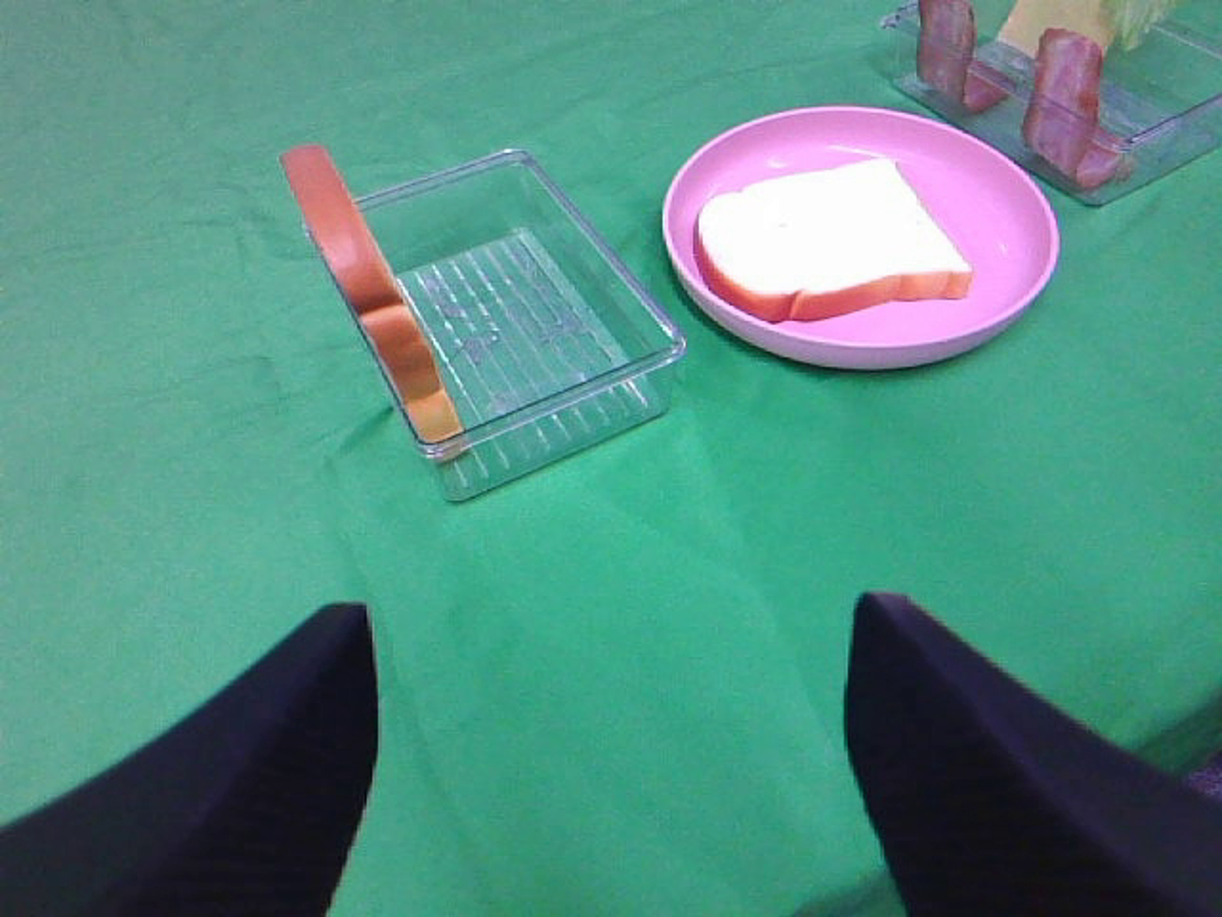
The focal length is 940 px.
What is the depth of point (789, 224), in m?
0.524
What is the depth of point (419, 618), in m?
0.404
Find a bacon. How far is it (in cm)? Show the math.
Location: (1062, 132)
Edges: (1025, 117), (1098, 103)
Size in pixels = √((1098 − 1025)² + (117 − 103)²) = 74 px
Actual size ≈ 4.6 cm
Distance from the camera = focal length × actual size ÷ size in pixels = 940 × 4.6 ÷ 74 = 58.4 cm
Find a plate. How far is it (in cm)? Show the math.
Location: (982, 199)
Edges: (665, 237), (1058, 237)
Size in pixels = 1058 − 665 = 393 px
Actual size ≈ 20.7 cm
Distance from the camera = focal length × actual size ÷ size in pixels = 940 × 20.7 ÷ 393 = 49.5 cm
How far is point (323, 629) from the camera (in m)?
0.106
